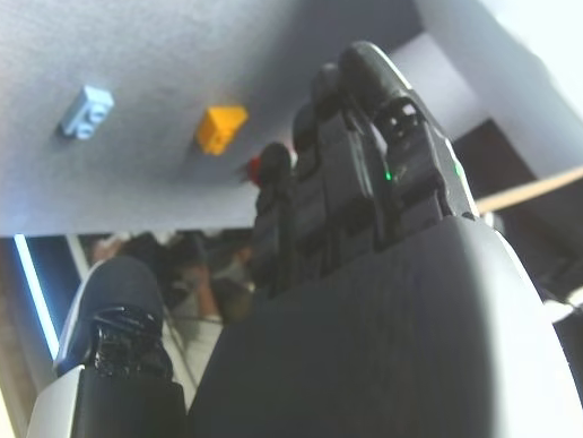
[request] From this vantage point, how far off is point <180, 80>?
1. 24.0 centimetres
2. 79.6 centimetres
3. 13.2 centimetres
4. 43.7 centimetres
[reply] 1
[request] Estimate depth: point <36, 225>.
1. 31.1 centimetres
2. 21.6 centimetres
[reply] 1
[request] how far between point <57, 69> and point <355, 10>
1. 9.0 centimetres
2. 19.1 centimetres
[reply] 2
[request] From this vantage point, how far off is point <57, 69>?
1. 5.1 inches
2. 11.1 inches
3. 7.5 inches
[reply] 3
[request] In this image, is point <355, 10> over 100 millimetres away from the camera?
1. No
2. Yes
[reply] 2
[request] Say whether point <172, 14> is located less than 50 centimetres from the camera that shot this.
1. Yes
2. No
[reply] 1
